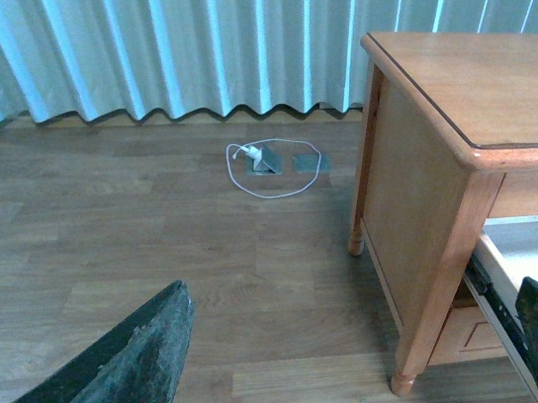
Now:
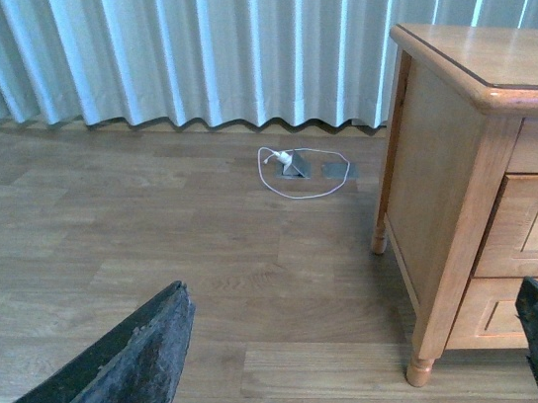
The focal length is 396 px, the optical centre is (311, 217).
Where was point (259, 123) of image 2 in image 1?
[224, 113]
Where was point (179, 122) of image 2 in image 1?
[138, 115]
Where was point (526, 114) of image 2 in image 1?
[509, 171]
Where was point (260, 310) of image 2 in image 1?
[243, 327]
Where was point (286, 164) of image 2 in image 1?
[256, 159]
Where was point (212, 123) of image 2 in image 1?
[174, 115]
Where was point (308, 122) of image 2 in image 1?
[274, 108]
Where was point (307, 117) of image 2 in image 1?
[273, 103]
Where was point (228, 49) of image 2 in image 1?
[185, 37]
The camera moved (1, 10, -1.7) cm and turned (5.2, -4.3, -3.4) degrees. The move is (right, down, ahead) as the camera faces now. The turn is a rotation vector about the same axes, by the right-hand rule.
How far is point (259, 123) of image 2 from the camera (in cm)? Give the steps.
In image 1: (224, 113)
Lens distortion: small
Corrected for the turn = (224, 113) rotated by (-5.2, 4.3, 3.4) degrees = (261, 148)
Disparity in y = 148 - 123 = 25 px
Pixels from centre = 148 - 217 = -69 px
Depth = (focal length * move down - pixels from centre * move ahead) / disparity = (396 * 10 - (-69) * (-1.7)) / 25 = (3960 - 117.3) / 25 = 3842.7 / 25 = 153.7 cm
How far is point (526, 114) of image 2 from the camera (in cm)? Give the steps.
In image 1: (509, 171)
Lens distortion: small
Corrected for the turn = (509, 171) rotated by (-5.2, 4.3, 3.4) degrees = (548, 219)
Disparity in y = 219 - 114 = 105 px
Pixels from centre = 219 - 217 = 2 px
Depth = (focal length * move down - pixels from centre * move ahead) / disparity = (396 * 10 - 2 * (-1.7)) / 105 = (3960 - (-3.4)) / 105 = 3963.4 / 105 = 37.7 cm
